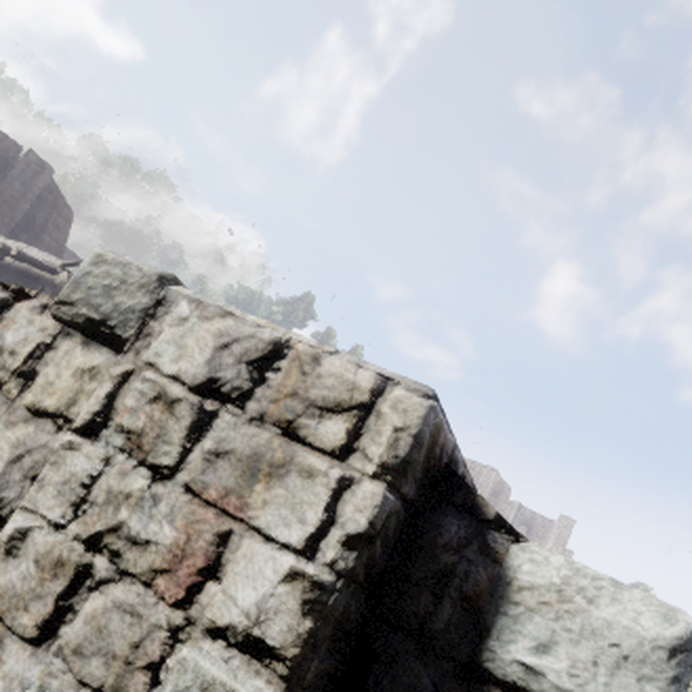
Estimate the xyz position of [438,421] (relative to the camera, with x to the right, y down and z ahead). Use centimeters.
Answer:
(33, 27, 230)

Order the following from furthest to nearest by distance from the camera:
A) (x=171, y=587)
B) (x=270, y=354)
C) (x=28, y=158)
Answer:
(x=28, y=158) → (x=270, y=354) → (x=171, y=587)

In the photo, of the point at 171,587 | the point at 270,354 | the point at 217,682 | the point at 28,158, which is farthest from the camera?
the point at 28,158

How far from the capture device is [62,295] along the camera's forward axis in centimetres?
351

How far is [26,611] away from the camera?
2317mm

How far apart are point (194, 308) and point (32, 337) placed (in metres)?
1.25

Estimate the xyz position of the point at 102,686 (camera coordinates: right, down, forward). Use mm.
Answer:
(-753, 1069, 2108)

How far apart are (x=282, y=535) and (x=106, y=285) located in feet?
6.08

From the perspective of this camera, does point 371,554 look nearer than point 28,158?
Yes

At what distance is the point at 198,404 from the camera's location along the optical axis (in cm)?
250

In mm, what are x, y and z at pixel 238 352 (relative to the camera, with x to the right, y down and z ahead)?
(-394, 33, 2554)

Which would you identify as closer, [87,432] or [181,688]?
[181,688]

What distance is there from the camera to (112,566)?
229 cm

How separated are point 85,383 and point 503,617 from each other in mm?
2174

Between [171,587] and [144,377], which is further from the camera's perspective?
[144,377]

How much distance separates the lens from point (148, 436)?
8.20 ft

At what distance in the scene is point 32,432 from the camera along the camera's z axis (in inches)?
126

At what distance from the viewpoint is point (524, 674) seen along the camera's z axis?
2.07 metres

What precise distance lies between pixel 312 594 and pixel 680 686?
115cm

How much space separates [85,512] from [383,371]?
3.85ft

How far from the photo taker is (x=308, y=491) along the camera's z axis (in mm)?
2204

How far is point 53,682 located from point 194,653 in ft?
1.65

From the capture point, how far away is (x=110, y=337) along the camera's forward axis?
3.26m
